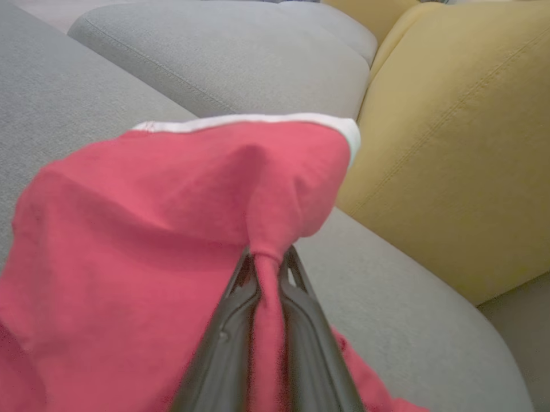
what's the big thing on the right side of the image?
It's a yellow upholstered cushion or backrest.

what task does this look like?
picking up or handling a piece of clothing

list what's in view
red cloth with white trim, gripper jaws, grey and yellow cushions

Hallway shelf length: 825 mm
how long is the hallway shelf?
The hallway shelf is 825 mm long.

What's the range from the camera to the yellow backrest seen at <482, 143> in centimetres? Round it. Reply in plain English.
The yellow backrest seen at <482, 143> sits about 34 centimetres away.

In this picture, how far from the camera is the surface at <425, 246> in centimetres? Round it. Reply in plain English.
Approximately 43 centimetres.

